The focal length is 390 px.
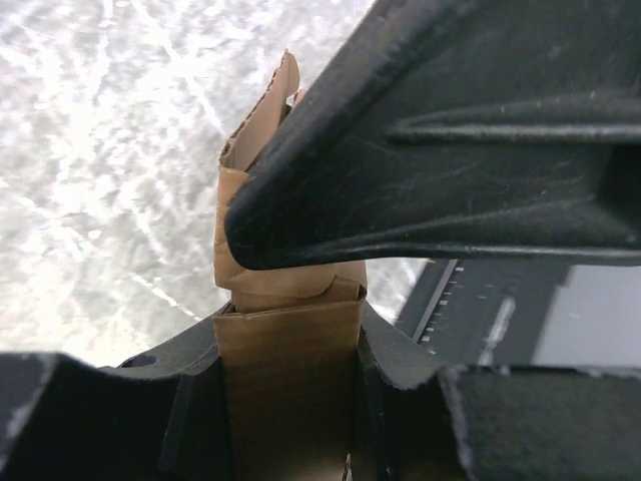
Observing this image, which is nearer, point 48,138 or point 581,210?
point 581,210

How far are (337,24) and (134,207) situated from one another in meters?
0.303

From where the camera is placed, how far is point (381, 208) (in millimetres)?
70

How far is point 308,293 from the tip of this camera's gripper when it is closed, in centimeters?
6.7

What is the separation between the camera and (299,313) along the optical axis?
0.270 feet

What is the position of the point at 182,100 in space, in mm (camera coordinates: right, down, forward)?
(-128, -133, 365)

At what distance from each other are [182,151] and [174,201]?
49mm

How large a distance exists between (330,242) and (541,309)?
423 millimetres

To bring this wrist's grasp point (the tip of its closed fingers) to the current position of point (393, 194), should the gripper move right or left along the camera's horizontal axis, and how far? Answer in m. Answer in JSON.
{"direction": "right", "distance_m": 0.019}

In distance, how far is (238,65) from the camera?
0.392m

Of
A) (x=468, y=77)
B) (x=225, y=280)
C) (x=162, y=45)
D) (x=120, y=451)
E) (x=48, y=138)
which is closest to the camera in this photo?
(x=120, y=451)

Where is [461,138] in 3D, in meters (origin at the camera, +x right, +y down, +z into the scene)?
(0.023, -0.017, 0.062)

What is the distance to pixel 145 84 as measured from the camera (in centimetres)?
35.9

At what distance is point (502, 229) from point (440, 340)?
327 mm

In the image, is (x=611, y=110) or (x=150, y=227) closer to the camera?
(x=611, y=110)

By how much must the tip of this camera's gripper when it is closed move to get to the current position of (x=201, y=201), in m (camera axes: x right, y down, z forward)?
(-0.097, -0.054, 0.196)

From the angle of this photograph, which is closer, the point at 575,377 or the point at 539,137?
the point at 575,377

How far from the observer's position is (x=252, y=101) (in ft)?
1.265

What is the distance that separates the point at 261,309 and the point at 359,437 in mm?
55

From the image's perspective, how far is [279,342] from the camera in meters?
0.084

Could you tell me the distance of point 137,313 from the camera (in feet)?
1.010

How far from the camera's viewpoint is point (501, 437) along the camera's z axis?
30 mm

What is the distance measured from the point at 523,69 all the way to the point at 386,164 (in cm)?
2.4

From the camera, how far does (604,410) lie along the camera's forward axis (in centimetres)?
3.4

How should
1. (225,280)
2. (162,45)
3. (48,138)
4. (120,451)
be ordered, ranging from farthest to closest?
1. (162,45)
2. (48,138)
3. (225,280)
4. (120,451)

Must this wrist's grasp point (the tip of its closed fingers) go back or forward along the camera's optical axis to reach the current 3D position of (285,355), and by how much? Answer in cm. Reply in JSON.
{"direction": "back", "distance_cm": 6.7}

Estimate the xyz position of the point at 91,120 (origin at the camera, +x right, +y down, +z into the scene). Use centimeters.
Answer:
(-19.7, -10.6, 33.6)
